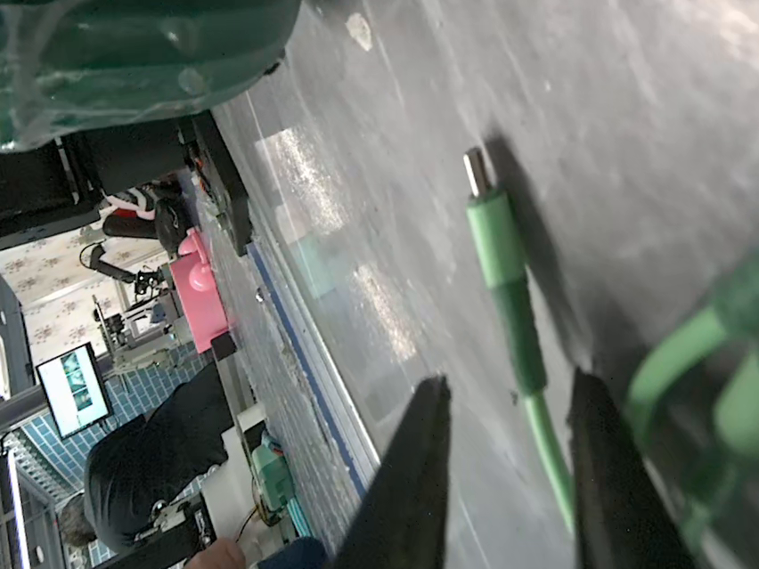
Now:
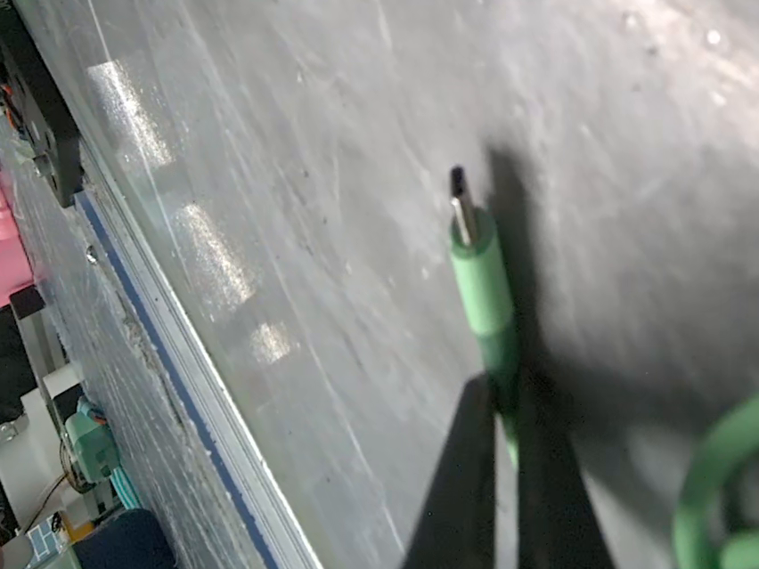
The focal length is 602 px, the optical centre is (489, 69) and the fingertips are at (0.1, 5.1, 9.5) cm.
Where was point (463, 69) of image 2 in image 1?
[441, 118]
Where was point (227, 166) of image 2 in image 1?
[334, 210]
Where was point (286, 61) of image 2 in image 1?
[354, 123]
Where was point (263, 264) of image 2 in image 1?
[362, 287]
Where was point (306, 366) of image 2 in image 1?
[397, 374]
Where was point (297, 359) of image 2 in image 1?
[391, 369]
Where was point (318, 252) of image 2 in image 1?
[390, 273]
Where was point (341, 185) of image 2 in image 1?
[395, 216]
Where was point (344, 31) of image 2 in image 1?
[379, 97]
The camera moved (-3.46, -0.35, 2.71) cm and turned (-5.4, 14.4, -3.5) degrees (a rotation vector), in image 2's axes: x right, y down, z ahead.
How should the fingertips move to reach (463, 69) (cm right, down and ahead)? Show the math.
Same point in image 1: (441, 118)
Lens distortion: small
Without the rotation = (441, 118) rotated by (5.4, -14.4, 3.5) degrees = (281, 54)
Shift in x = 281 - 463 = -182 px
Pixels from centre = 281 - 489 = -208 px
Depth = (focal length * move right - pixels from centre * move ahead) / shift = (602 * (-3.46) - (-208) * 2.71) / (-182) = (-2082.92 - (-563.68)) / (-182) = -1519.24 / (-182) = 8.3 cm
Right of the camera = (x - centre x) * depth / focal length = (463 - 489) * 8.3 / 602 = -0.4 cm
Down from the camera = (y - centre y) * depth / focal length = (69 - 69) * 8.3 / 602 = 0.0 cm
Offset = (right, down, depth) - fingertips = (-0.4, 0.0, 8.3) - (0.1, 5.1, 9.5) = (-0.5, -5.1, -1.2) cm
Between the fingers? no
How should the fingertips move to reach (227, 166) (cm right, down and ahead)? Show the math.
Same point in image 1: (334, 210)
Lens distortion: small
Without the rotation = (334, 210) rotated by (5.4, -14.4, 3.5) degrees = (154, 147)
Shift in x = 154 - 227 = -73 px
Pixels from centre = 154 - 489 = -335 px
Depth = (focal length * move right - pixels from centre * move ahead) / shift = (602 * (-3.46) - (-335) * 2.71) / (-73) = (-2082.92 - (-907.85)) / (-73) = -1175.07 / (-73) = 16.1 cm
Right of the camera: about -7.0 cm
Down from the camera: about 2.4 cm
Offset = (right, down, depth) - fingertips = (-7.0, 2.4, 16.1) - (0.1, 5.1, 9.5) = (-7.1, -2.7, 6.6) cm
Between the fingers? no
